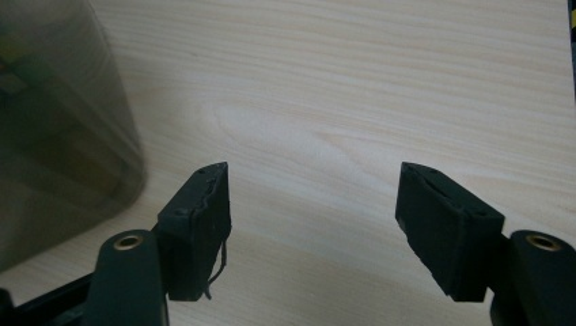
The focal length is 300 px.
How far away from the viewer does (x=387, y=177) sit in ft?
0.547

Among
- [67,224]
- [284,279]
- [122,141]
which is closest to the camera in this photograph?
[284,279]

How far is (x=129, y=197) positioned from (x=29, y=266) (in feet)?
0.205

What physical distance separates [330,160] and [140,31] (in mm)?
188

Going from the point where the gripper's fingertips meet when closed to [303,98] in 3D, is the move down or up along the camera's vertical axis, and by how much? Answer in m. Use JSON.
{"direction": "up", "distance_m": 0.049}

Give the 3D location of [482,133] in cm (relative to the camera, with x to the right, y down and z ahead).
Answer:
(11.6, -1.7, 17.3)

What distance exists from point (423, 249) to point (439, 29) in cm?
18.9

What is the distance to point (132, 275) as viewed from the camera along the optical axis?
0.183ft

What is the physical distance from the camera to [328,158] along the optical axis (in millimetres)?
175

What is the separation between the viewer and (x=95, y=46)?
0.231 metres

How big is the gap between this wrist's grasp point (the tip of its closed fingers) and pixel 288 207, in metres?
0.055

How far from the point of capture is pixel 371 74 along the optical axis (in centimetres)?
19.9

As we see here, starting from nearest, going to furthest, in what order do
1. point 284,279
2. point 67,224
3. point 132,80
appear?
point 284,279 < point 67,224 < point 132,80

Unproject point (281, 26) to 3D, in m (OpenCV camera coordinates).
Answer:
(-0.004, -0.104, 0.224)

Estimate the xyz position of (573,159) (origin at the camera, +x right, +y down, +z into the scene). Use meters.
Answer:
(0.159, -0.002, 0.163)

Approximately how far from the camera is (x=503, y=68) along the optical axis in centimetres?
19.4

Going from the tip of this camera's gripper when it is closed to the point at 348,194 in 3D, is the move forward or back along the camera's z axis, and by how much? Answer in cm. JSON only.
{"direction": "forward", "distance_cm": 5.2}

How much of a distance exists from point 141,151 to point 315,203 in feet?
0.376

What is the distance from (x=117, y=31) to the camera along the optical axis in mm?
238

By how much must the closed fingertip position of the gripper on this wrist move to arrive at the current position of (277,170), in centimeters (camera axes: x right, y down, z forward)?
(-1.4, -0.2, 6.1)

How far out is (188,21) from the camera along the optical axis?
0.778ft

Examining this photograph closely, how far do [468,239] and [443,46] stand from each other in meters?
0.180

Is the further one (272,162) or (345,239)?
(272,162)

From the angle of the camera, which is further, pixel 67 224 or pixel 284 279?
pixel 67 224

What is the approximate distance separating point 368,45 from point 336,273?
0.514 feet

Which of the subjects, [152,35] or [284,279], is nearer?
[284,279]

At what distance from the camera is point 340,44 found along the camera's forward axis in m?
0.213
